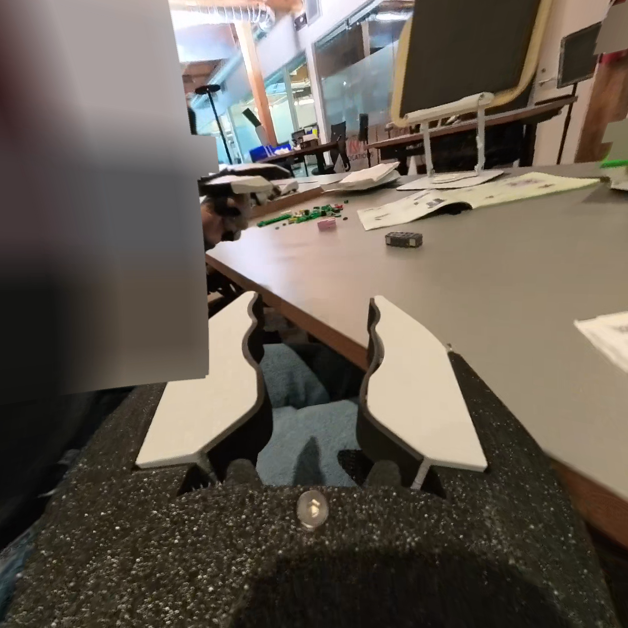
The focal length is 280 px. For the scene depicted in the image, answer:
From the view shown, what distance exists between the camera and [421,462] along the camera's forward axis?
0.06 m

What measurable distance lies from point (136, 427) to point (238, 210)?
15.73 inches

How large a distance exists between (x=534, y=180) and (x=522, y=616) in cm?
73.9

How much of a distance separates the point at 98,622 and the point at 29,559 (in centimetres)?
2.0

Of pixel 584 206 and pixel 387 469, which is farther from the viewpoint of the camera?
pixel 584 206

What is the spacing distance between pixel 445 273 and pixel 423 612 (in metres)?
0.32

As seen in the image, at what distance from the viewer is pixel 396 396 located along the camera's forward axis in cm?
7.5

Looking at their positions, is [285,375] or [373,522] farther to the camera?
[285,375]

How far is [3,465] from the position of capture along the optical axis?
0.652 feet

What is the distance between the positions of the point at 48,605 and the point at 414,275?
0.34 m

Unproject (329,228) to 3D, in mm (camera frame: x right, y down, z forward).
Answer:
(34, -182, 594)

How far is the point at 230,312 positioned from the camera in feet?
0.36

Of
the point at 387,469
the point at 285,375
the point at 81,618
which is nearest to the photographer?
the point at 81,618

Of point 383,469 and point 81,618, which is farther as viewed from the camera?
point 383,469

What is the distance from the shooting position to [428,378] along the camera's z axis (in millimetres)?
81

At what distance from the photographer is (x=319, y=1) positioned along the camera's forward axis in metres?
4.59

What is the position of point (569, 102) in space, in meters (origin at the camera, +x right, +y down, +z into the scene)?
(1.601, -1.321, 1.746)

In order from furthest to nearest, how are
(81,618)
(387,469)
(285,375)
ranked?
(285,375), (387,469), (81,618)

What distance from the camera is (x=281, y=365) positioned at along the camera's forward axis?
392mm

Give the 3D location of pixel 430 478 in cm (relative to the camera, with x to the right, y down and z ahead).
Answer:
(2.6, 3.7, 6.1)

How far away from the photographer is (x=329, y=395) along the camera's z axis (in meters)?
0.40

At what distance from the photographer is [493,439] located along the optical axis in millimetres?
65
